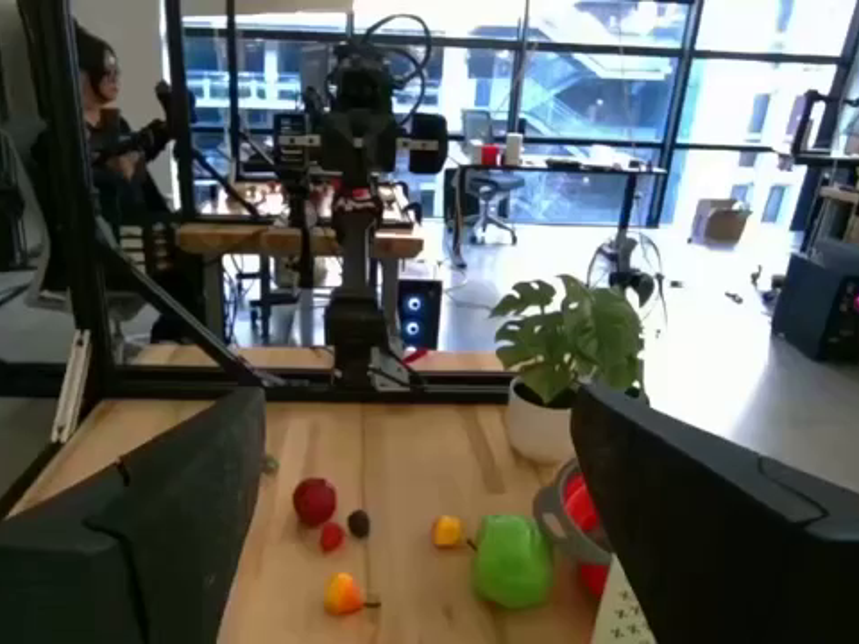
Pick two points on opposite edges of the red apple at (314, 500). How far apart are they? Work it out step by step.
Physical span ≈ 4.8 cm
Edge pixels: (314, 478), (314, 526)
Span in the image = 526 - 478 = 48 px
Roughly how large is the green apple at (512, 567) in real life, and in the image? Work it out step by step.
Physical span ≈ 7.5 cm
Edge pixels: (512, 516), (512, 607)
Span in the image = 607 - 516 = 91 px
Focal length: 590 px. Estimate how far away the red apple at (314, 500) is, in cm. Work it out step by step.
Depth = focal length · physical span / span in the image = 590 · 4.8 / 48 = 59.0 cm
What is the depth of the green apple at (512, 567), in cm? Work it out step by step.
Depth = focal length · physical span / span in the image = 590 · 7.5 / 91 = 48.6 cm
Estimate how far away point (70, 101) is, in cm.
69.2
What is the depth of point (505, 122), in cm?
428.5
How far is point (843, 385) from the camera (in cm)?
282.0
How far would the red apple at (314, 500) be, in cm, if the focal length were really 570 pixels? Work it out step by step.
Depth = focal length · physical span / span in the image = 570 · 4.8 / 48 = 57.0 cm
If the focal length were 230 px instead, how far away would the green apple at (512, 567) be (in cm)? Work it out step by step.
Depth = focal length · physical span / span in the image = 230 · 7.5 / 91 = 19.0 cm
